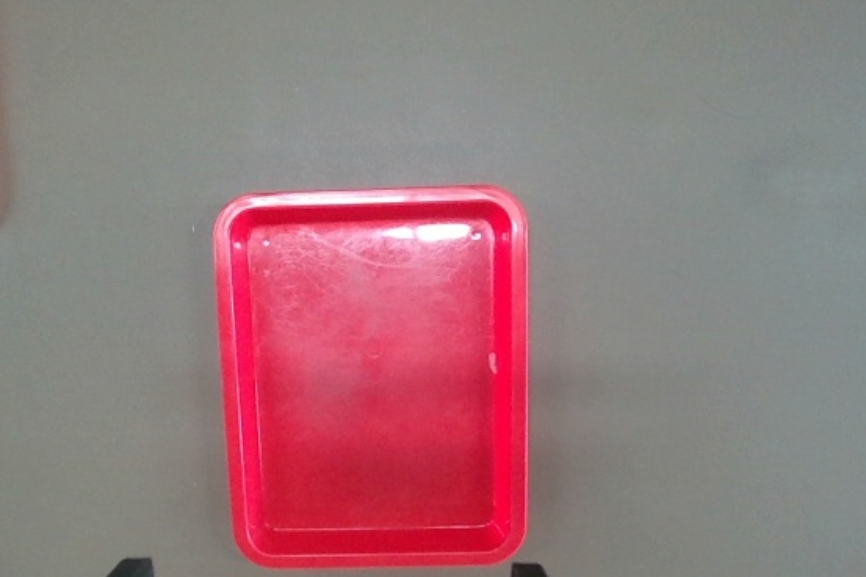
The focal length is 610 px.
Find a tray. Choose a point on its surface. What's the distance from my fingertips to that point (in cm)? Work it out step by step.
Where the fingertips would meet: pixel (338, 576), depth ≈ 16.4 cm
Tray: pixel (371, 306), depth ≈ 54.6 cm
Ahead = object depth - fingertip depth = 54.6 - 16.4 = 38.2 cm
Right of the fingertips ≈ 0.5 cm
Down from the fingertips ≈ -10.3 cm
Distance = √(ahead² + right² + down²) = √(38.2² + 0.5² + (-10.3)²) = 39.6 cm
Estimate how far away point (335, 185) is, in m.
0.533
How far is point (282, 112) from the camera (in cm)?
52.6
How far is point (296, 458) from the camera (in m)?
0.567
